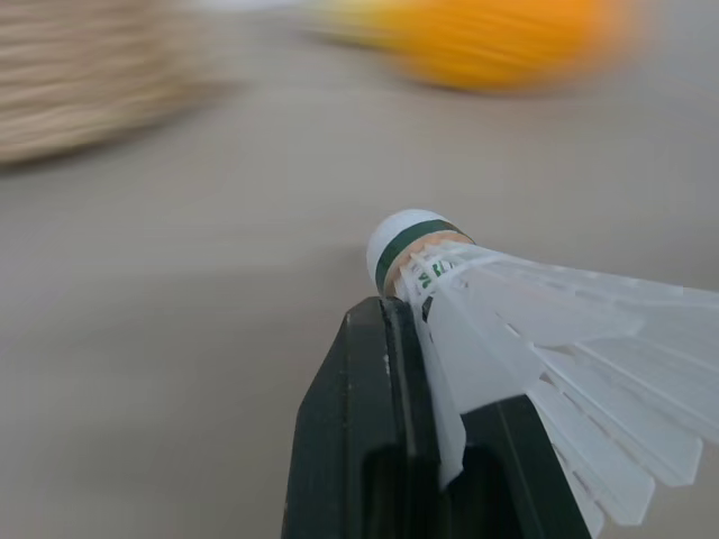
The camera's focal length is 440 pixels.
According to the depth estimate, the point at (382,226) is 11.8 cm from the camera.
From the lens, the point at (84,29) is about 22.4 cm away.
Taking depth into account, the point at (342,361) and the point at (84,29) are 24.8 cm apart.
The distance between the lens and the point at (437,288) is 8.8 cm.
